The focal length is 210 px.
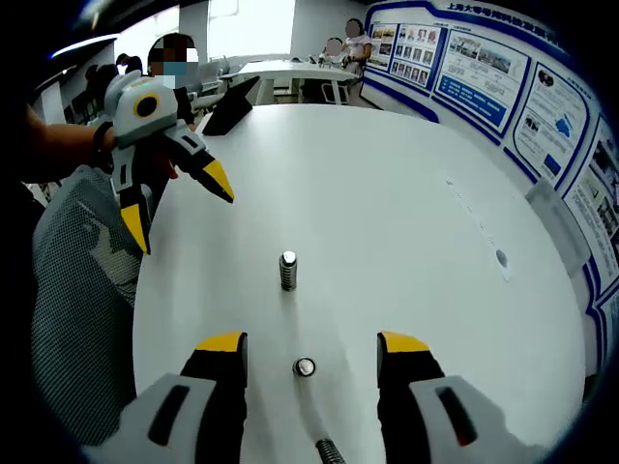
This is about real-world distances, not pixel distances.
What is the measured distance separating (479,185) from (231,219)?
619mm

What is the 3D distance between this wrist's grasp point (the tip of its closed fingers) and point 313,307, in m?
0.08

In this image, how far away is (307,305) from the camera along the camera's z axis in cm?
20.3

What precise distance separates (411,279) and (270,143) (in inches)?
14.69

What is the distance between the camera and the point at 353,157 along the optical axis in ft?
1.27

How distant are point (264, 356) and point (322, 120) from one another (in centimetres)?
56.5

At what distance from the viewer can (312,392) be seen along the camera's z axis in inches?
5.84

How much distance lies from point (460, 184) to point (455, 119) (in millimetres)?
2185

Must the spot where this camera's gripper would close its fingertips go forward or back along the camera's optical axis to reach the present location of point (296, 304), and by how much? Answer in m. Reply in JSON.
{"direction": "forward", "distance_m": 0.077}

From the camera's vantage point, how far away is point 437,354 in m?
0.17

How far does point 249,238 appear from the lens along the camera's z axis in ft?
0.81

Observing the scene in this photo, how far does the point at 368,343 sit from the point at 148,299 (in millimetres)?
256

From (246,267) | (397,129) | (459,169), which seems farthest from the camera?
(397,129)

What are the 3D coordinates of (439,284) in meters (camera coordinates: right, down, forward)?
(0.167, 0.061, 0.229)

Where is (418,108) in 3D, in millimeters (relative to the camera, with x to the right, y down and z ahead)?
(1466, -1818, 2150)

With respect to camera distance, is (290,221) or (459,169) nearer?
(290,221)

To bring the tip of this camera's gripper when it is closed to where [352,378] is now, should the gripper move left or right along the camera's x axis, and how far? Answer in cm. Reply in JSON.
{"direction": "right", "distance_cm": 3.3}

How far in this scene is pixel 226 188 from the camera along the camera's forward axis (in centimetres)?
18.2

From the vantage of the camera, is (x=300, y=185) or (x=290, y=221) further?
(x=300, y=185)

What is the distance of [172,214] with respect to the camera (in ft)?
0.85

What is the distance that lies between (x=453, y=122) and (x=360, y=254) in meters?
2.56

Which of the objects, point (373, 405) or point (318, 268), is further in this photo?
point (318, 268)

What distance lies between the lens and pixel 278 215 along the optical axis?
27.4 centimetres

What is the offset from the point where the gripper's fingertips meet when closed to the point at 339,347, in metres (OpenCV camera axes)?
(0.022, 0.045, 0.053)

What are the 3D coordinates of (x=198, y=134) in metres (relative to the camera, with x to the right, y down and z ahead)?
(-0.303, -0.274, 0.426)

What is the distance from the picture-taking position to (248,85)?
43.9 centimetres

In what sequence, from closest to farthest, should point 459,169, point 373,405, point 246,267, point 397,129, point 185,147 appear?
point 373,405
point 185,147
point 246,267
point 459,169
point 397,129
